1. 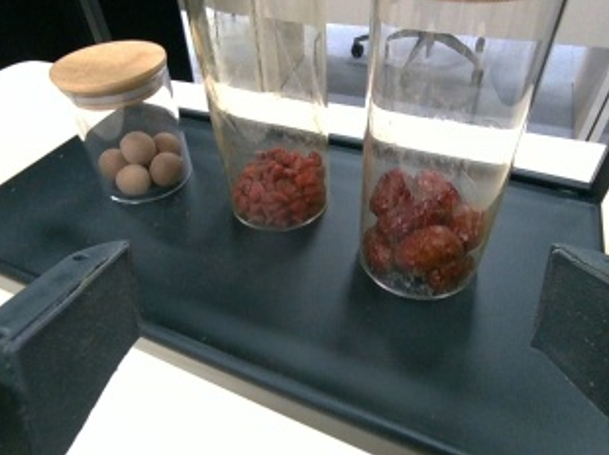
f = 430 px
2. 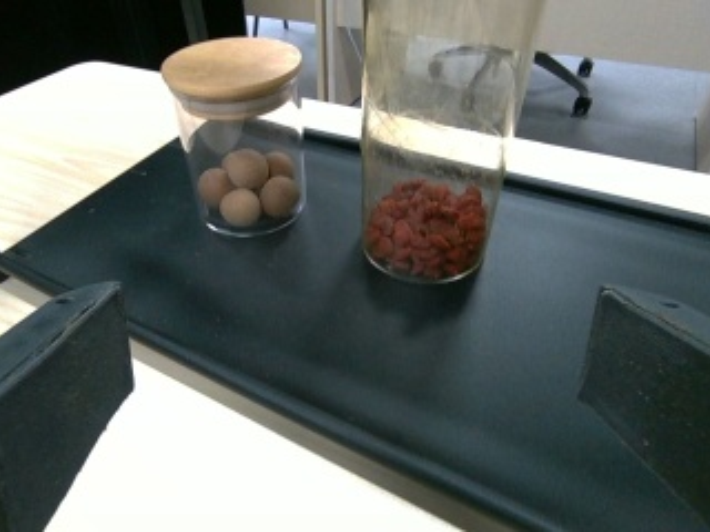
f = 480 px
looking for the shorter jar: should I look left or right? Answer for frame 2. left
